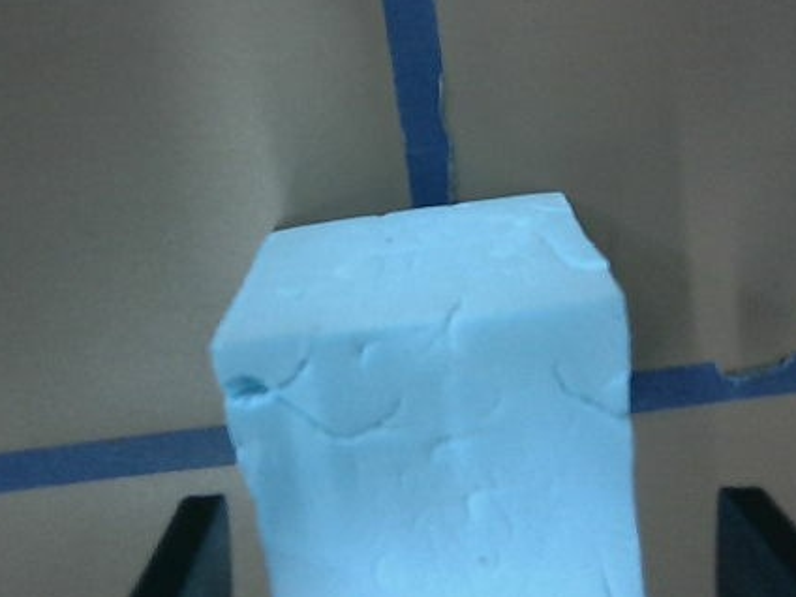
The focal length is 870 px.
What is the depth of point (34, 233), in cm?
18.5
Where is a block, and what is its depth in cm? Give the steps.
Pixel: (423, 363)
Edge pixels: (237, 450), (628, 420)
Size in the image = √((628 - 237)² + (450 - 420)²) = 392 px
Actual size ≈ 5.6 cm
Depth = focal length · actual size / size in the image = 870 · 5.6 / 392 = 12.4 cm
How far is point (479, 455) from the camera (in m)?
0.125
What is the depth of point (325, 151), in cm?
17.8
